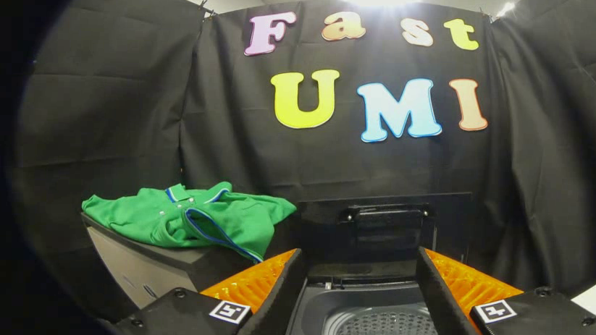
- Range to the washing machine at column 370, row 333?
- 17 inches
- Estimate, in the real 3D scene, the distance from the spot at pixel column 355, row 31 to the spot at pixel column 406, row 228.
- 44 inches
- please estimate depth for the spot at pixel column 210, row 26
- 45 inches
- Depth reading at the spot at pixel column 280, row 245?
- 17 inches
